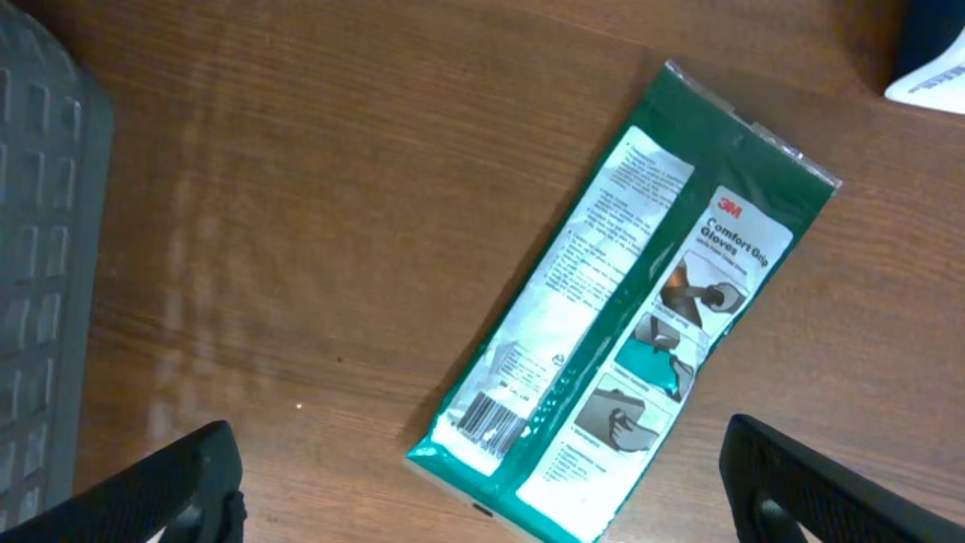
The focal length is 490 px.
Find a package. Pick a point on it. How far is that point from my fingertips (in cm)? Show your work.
Where the fingertips would meet: pixel (479, 445), depth ≈ 9.5 cm
Package: pixel (701, 201), depth ≈ 32.0 cm
Forward = object depth - fingertip depth = 32.0 - 9.5 = 22.5 cm
Right of the fingertips ≈ 14.4 cm
Down from the fingertips ≈ -8.0 cm
Straight-line distance = √(forward² + right² + down²) = √(22.5² + 14.4² + (-8.0)²) = 27.9 cm
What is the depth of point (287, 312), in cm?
32.3
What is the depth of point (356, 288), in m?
0.324
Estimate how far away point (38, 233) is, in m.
0.255
